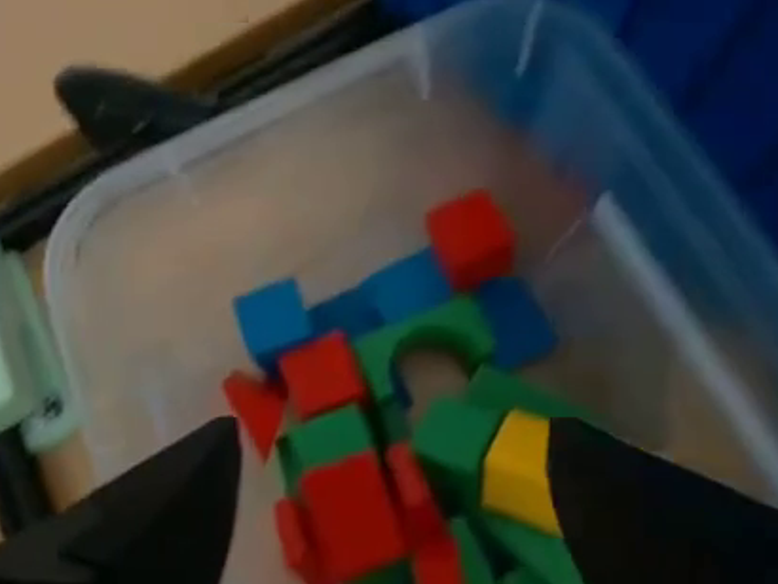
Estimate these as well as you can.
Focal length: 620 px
### Trimming the image from the bottom edge upward, which of the green block at pixel [450, 327] or the flat-faced red plastic block at pixel [342, 488] stays visible longer?
A. the green block
B. the flat-faced red plastic block
A. the green block

### If you read the image row by row starting at the bottom edge, which of the flat-faced red plastic block at pixel [342, 488] or the green block at pixel [450, 327] comes up first?
A. the flat-faced red plastic block
B. the green block
A. the flat-faced red plastic block

### Is the yellow brick at pixel [515, 478]'s pixel x-coordinate less than half the image width?
A. yes
B. no
B. no

### If the image were rotated 90 degrees clockwise, would the yellow brick at pixel [515, 478] be below or above the flat-faced red plastic block at pixel [342, 488]?
A. above
B. below
B. below

